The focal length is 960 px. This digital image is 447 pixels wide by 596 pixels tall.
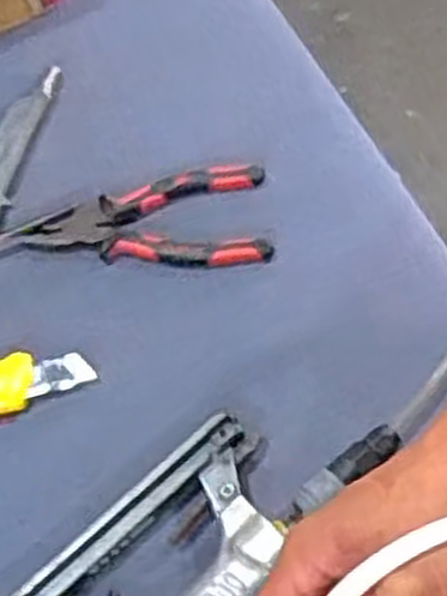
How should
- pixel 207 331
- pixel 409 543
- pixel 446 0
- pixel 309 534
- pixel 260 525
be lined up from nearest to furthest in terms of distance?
pixel 409 543
pixel 309 534
pixel 260 525
pixel 207 331
pixel 446 0

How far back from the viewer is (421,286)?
61.3 cm

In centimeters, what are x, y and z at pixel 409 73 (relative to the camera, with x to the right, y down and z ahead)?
(28.9, -34.7, 149.8)

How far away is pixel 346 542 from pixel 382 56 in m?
1.248

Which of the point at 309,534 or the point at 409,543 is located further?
the point at 309,534

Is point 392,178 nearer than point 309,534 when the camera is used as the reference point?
No

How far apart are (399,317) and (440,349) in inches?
1.31

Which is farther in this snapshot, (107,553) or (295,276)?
(295,276)

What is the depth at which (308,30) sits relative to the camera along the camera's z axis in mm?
1540

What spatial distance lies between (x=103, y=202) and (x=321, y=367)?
176mm

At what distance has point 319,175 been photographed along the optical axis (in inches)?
25.37

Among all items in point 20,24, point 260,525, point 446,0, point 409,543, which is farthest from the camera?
point 446,0

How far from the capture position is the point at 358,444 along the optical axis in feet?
1.783

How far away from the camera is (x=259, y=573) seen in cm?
51.6

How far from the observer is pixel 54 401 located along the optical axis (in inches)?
23.18

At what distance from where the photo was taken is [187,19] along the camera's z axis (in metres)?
0.705

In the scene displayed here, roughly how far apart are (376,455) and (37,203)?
0.888ft

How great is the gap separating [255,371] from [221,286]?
6.1 cm

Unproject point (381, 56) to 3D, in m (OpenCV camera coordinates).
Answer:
(0.247, -0.374, 1.510)

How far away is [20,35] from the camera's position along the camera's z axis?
0.694 m

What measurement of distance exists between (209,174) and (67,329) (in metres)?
0.136

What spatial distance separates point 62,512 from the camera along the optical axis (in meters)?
0.567

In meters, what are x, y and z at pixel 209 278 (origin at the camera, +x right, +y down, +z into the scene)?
(-0.009, -0.012, 0.613)
